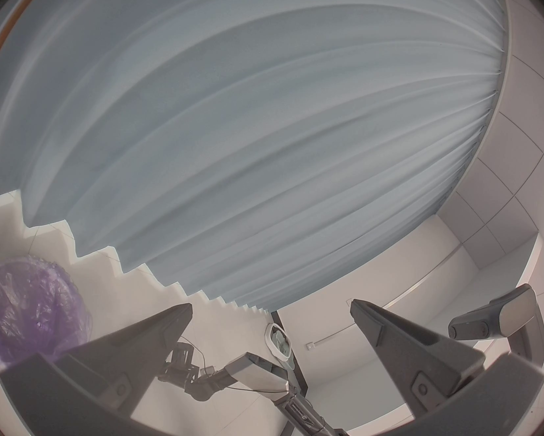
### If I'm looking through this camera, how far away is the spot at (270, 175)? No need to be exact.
About 499 millimeters

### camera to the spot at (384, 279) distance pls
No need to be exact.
About 1791 millimeters

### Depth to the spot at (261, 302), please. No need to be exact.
About 1478 millimeters

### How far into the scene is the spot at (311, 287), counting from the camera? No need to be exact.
About 1676 millimeters

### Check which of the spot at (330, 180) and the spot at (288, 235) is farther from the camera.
The spot at (288, 235)

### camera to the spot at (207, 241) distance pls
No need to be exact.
About 631 millimeters

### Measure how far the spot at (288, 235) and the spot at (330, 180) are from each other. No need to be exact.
About 298 millimeters

